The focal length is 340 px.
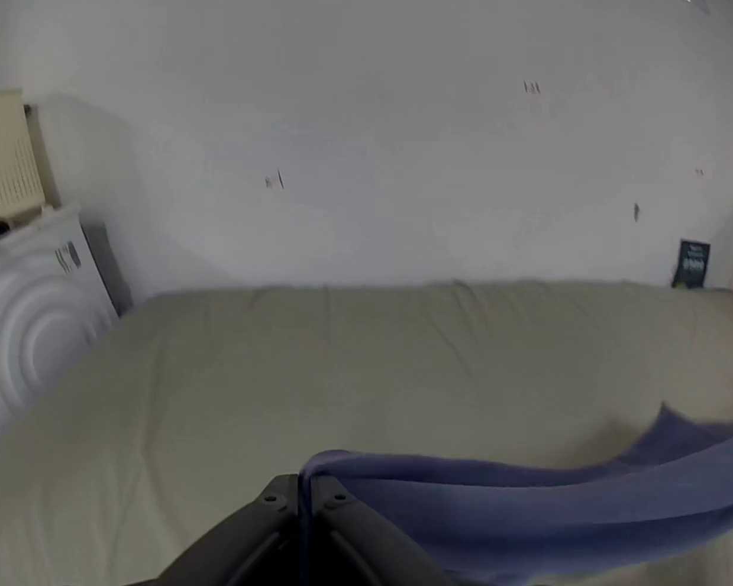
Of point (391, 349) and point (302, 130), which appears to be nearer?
point (391, 349)

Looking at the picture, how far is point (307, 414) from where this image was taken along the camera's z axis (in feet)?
1.313

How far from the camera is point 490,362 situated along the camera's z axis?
481mm

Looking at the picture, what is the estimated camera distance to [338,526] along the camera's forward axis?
0.236 feet

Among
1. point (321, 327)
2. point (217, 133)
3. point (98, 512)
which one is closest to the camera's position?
point (98, 512)

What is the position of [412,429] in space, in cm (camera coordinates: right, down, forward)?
(5.9, 15.8, 37.6)

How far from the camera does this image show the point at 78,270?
0.743m

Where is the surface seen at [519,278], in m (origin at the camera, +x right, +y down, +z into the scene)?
(0.429, -0.047, 0.896)

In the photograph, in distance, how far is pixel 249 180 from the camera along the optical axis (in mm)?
818

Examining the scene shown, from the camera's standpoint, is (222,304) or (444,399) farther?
(222,304)

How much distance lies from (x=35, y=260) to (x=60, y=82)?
0.627 meters

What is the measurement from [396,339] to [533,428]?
0.834 feet

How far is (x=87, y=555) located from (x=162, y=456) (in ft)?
0.525

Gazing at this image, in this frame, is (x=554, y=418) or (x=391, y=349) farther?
(x=391, y=349)

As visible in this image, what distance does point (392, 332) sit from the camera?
0.558 meters

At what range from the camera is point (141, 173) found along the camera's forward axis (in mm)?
802

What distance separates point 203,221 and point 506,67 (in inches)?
35.18

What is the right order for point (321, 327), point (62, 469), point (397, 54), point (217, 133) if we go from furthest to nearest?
point (217, 133), point (397, 54), point (321, 327), point (62, 469)

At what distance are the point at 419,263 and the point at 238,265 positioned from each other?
0.516 meters

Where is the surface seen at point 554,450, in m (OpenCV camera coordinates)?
(0.228, 0.173, 0.332)

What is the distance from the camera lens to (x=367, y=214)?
84.9 centimetres

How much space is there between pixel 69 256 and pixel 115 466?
75.7cm

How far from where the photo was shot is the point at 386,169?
795mm
